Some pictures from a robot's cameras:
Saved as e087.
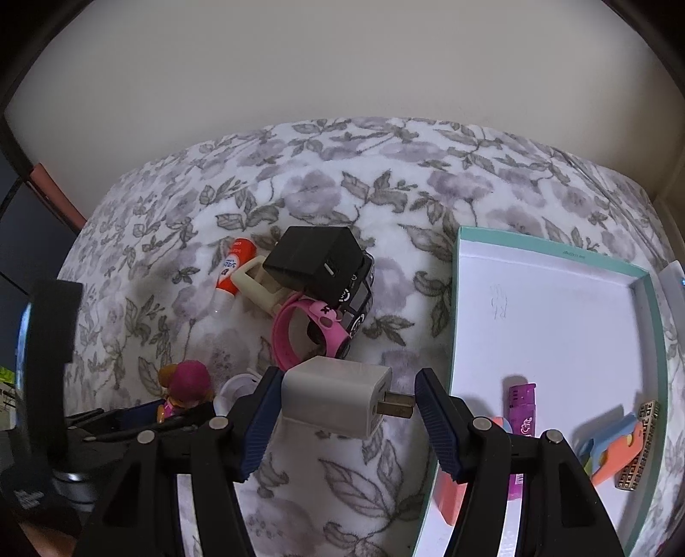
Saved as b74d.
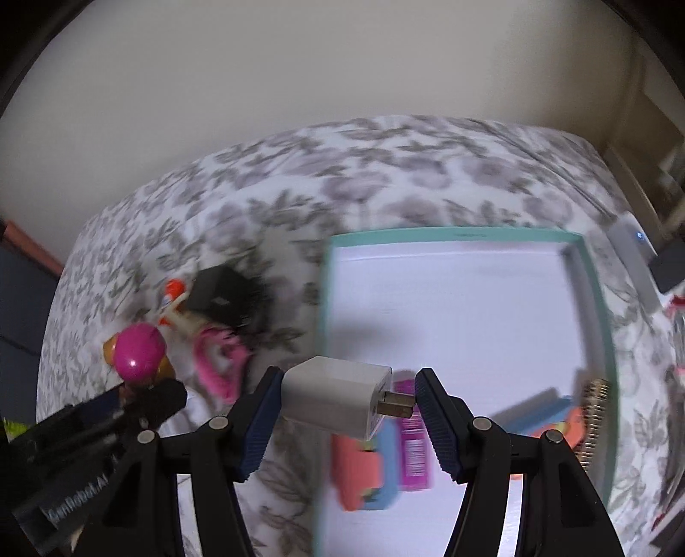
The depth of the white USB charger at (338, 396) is 9.8 cm.
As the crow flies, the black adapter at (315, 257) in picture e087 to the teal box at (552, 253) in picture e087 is 19.0 cm.
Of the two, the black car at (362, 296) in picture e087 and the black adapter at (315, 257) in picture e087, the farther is the black car.
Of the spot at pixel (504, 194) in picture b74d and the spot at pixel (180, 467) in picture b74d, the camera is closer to the spot at pixel (180, 467) in picture b74d.
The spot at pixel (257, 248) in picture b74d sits 25.2 cm from the camera.
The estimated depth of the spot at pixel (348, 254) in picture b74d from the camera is 21.8 cm.
